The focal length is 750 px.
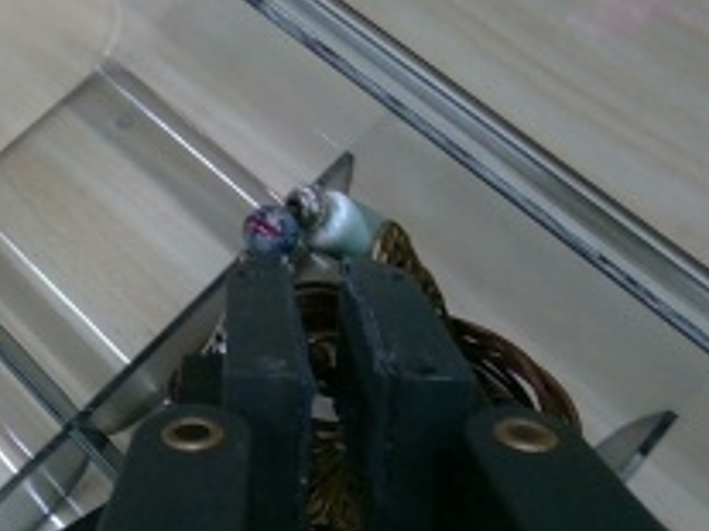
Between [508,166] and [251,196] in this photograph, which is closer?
[508,166]

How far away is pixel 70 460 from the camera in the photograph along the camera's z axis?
4.68 inches

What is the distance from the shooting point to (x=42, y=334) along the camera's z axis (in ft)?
0.423

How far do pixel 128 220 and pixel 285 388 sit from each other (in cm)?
8.6

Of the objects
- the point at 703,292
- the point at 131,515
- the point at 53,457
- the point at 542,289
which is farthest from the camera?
the point at 542,289

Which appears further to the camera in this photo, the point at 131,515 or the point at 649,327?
the point at 649,327

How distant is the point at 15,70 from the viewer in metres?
0.130

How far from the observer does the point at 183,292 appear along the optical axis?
0.439 feet

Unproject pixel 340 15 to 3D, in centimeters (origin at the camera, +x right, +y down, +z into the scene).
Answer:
(-0.2, -3.4, 10.3)

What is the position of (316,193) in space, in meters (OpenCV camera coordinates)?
(-0.005, -0.010, 0.103)

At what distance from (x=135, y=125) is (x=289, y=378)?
9.8 centimetres

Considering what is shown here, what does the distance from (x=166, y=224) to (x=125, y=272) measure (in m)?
0.012

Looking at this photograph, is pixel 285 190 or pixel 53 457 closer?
pixel 53 457

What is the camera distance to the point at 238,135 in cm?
14.6

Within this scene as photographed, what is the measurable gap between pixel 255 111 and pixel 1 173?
52 mm

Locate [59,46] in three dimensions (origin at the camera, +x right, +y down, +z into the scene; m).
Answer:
(-0.056, -0.042, 0.136)

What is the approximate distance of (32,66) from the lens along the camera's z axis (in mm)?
133

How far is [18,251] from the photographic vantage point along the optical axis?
134mm

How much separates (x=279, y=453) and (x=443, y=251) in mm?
82

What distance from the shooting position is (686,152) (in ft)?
0.498

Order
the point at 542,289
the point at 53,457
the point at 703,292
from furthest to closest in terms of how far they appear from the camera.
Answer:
1. the point at 542,289
2. the point at 53,457
3. the point at 703,292

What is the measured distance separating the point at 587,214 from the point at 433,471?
1.70 inches

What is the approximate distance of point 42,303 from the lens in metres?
0.131
